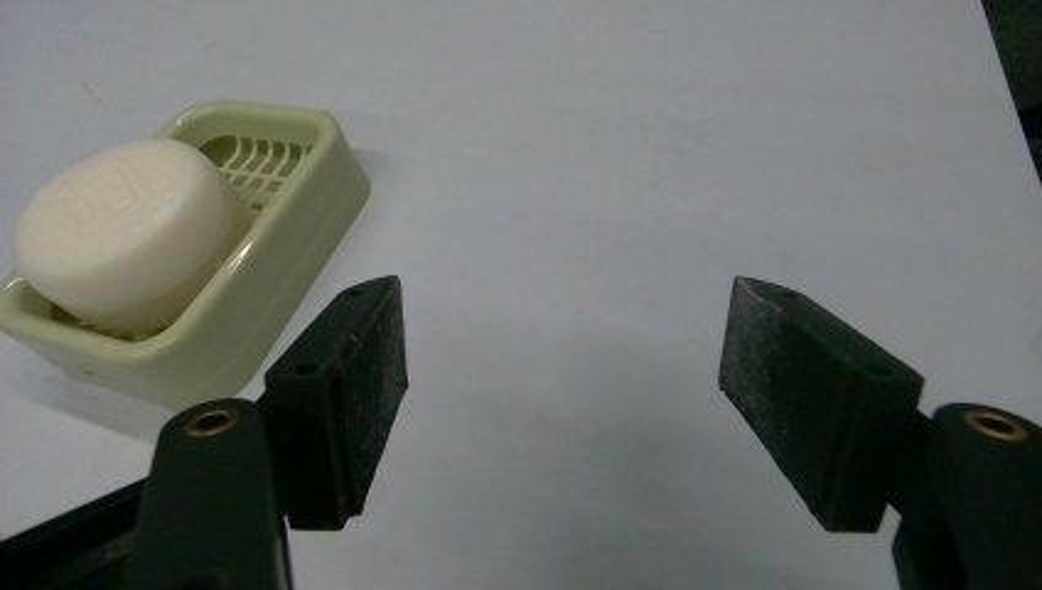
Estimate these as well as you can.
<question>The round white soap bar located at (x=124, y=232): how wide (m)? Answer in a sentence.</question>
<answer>The physical width of the round white soap bar located at (x=124, y=232) comes out to 0.06m.</answer>
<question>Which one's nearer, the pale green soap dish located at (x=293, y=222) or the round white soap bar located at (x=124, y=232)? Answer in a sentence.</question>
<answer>Comparing the pale green soap dish located at (x=293, y=222) and the round white soap bar located at (x=124, y=232), the smaller distance from the camera belongs to the round white soap bar.</answer>
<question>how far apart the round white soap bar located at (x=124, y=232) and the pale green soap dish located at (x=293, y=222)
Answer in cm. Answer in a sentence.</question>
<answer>The round white soap bar located at (x=124, y=232) and the pale green soap dish located at (x=293, y=222) sit about 5cm from each other.</answer>
